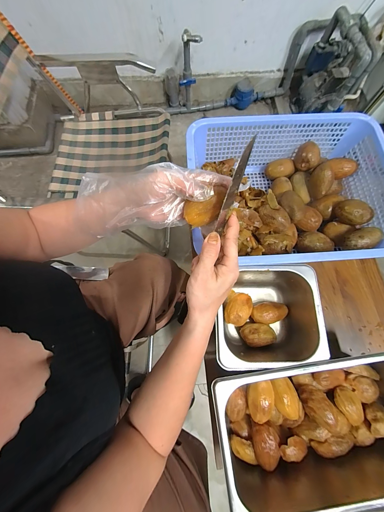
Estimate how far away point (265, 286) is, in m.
0.330
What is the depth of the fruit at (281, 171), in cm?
47.5
